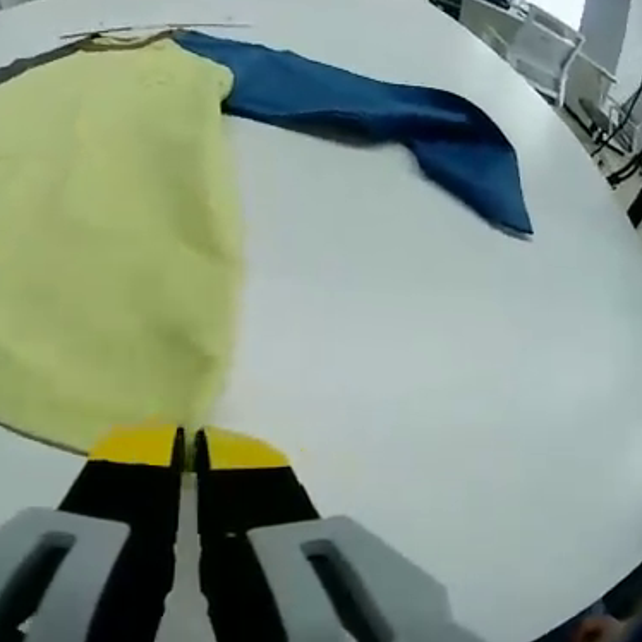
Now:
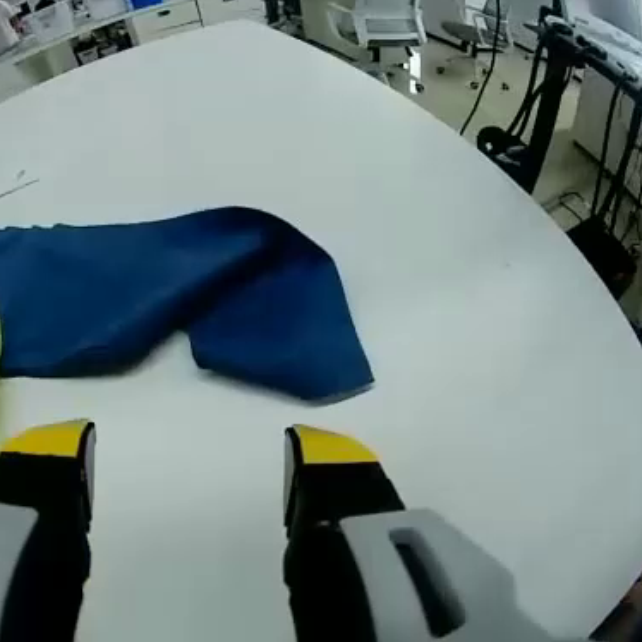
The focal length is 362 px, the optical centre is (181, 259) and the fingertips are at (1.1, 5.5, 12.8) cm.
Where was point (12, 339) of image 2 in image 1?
[242, 91]
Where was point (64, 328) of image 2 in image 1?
[300, 100]
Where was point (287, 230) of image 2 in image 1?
[488, 123]
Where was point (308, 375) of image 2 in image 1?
[493, 207]
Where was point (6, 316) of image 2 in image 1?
[239, 77]
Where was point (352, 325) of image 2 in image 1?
[522, 195]
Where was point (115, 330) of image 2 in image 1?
[364, 111]
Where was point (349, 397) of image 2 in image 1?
[514, 235]
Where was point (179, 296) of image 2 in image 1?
[412, 117]
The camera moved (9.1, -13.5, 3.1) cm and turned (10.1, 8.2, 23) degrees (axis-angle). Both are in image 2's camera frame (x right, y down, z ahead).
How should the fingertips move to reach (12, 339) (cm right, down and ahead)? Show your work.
In image 1: (242, 91)
Lens distortion: too large to triangulate
Depth by eye: about 23.6 cm
Right of the camera: about -12.1 cm
Down from the camera: about 5.7 cm
From the fingertips = (right, down, depth) - fingertips = (-12.1, 5.7, 23.6) - (1.1, 5.5, 12.8) = (-13.2, 0.2, 10.8) cm
Is that point where the fingertips would close? no
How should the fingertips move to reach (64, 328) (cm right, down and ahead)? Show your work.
In image 1: (300, 100)
Lens distortion: too large to triangulate
Depth by eye: about 22.9 cm
Right of the camera: about -7.8 cm
Down from the camera: about 4.6 cm
From the fingertips = (right, down, depth) - fingertips = (-7.8, 4.6, 22.9) - (1.1, 5.5, 12.8) = (-8.9, -0.9, 10.1) cm
Is that point where the fingertips would close? no
